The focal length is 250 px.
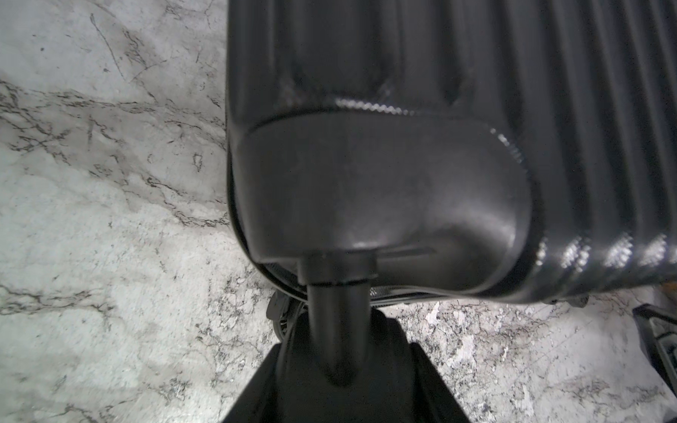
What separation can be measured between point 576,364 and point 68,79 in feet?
2.153

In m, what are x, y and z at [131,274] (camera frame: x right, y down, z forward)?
(-0.172, 0.049, 0.211)

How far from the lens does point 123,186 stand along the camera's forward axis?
219 mm

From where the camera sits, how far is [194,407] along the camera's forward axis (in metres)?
0.209

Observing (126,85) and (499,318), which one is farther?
(499,318)

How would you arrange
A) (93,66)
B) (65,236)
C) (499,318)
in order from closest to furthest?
(65,236), (93,66), (499,318)

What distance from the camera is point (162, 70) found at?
24.4cm

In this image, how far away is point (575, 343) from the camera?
0.357m

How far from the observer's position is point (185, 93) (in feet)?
0.811

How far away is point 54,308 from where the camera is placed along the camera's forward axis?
0.192 meters

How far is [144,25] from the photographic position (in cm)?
24.5

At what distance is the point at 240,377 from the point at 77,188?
0.660 ft

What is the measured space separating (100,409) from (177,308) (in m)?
0.079

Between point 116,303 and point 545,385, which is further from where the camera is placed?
point 545,385

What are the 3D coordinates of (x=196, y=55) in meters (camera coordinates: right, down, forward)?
(-0.144, -0.148, 0.256)

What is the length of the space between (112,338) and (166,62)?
234 millimetres

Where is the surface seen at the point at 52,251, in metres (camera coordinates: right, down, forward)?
(-0.223, 0.029, 0.198)

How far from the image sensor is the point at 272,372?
76 millimetres

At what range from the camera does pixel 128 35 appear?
0.239 m

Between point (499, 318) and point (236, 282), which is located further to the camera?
point (499, 318)

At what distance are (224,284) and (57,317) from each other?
0.116m

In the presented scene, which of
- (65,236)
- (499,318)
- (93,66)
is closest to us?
(65,236)

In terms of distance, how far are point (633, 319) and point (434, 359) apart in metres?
0.366
